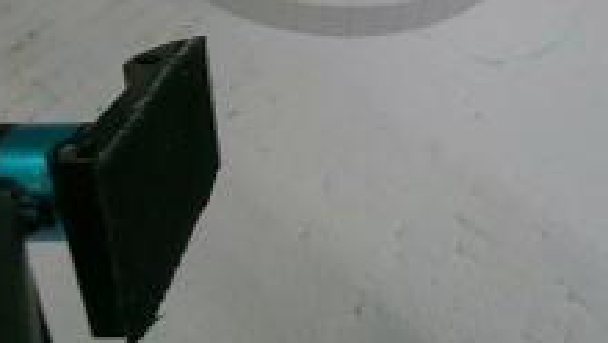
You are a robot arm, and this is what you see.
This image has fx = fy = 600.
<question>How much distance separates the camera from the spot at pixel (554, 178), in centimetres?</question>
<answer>approximately 18.9 centimetres</answer>
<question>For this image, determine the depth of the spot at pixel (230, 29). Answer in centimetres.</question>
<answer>approximately 23.2 centimetres</answer>
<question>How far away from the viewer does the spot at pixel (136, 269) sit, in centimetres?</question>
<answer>approximately 8.8 centimetres</answer>
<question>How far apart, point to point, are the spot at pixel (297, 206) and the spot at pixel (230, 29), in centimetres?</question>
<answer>approximately 8.4 centimetres</answer>
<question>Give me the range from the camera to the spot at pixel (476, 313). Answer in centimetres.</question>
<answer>approximately 16.5 centimetres</answer>
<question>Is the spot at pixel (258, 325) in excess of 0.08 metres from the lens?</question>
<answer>yep</answer>
